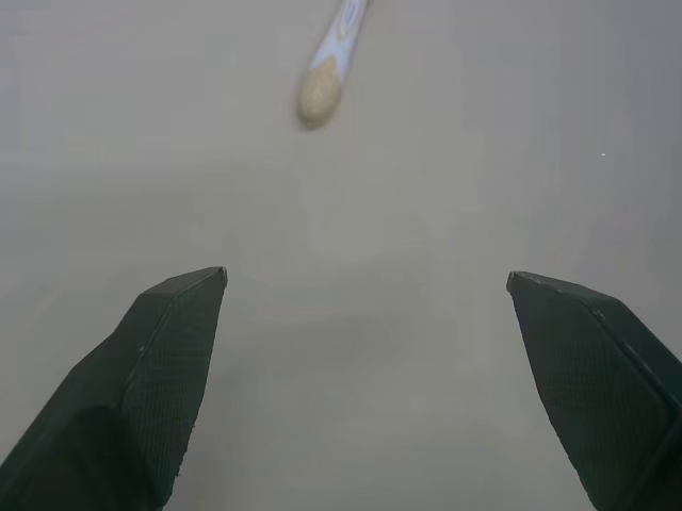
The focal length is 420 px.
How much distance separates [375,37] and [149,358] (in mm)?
187

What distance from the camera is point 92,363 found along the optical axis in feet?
0.201

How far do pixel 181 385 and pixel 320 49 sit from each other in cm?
16.8

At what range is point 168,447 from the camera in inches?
2.66

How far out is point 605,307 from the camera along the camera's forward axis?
0.236 ft

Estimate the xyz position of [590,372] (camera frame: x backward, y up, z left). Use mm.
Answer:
(-71, -20, -43)

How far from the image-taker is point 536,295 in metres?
0.084

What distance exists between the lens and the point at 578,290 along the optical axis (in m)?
0.076

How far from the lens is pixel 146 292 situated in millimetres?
78

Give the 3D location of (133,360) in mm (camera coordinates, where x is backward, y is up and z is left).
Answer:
(-61, -15, 30)

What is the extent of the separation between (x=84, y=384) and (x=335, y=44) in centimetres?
18.2

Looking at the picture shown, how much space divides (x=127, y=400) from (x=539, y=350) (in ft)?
0.240

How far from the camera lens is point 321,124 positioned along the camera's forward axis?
7.09 inches

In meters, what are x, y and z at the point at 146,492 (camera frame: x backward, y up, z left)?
(-0.063, -0.036, 0.030)

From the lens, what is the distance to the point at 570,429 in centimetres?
7.2

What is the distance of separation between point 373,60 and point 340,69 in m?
0.019

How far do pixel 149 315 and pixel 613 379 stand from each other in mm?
75

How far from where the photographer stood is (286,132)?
17.5 cm
